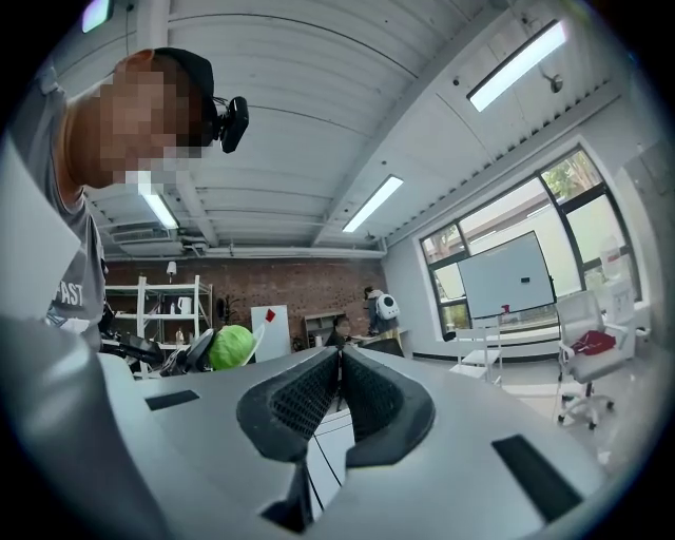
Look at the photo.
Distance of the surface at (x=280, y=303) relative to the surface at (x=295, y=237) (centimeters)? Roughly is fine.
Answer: 134 cm
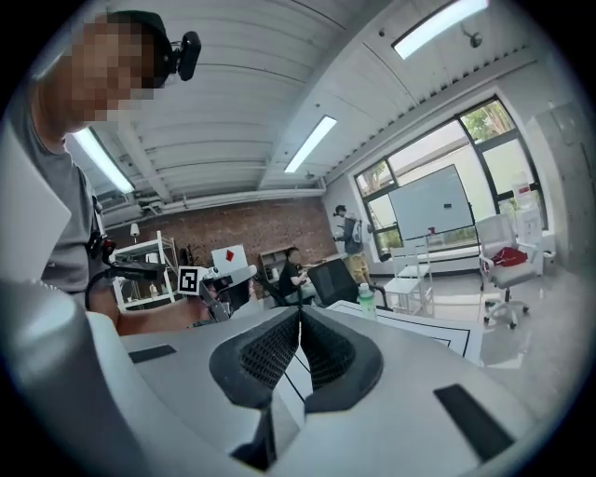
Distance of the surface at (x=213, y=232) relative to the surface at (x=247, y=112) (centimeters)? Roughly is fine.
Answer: 223 cm
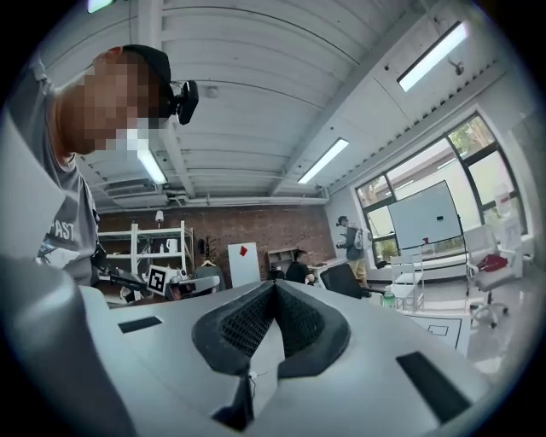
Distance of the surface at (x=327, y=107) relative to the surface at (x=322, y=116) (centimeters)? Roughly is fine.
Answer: 13 cm
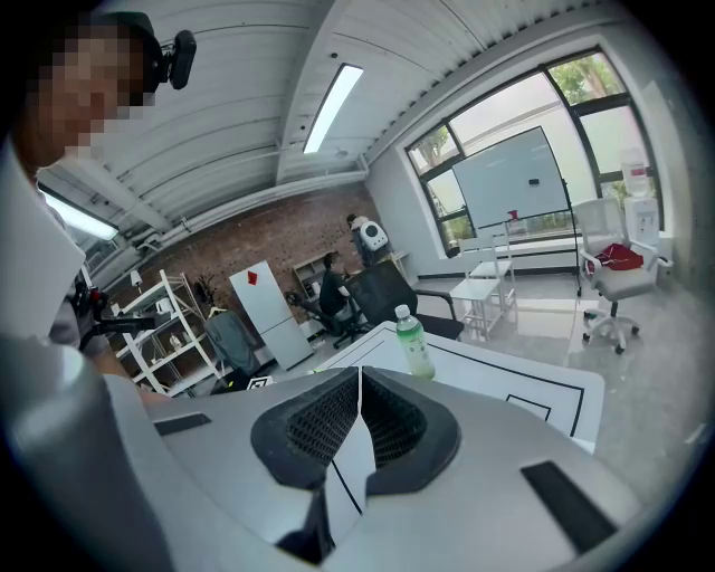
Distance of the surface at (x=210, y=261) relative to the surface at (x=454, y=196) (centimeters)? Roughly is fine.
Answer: 410 cm
